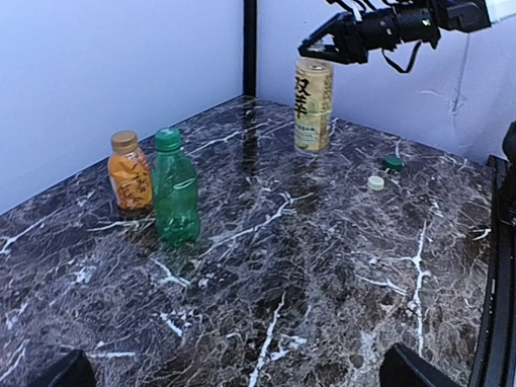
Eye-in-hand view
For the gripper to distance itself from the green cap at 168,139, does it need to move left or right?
right

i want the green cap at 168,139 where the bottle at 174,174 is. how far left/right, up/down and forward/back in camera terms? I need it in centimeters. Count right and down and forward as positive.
(0.5, 4.0, 1.7)

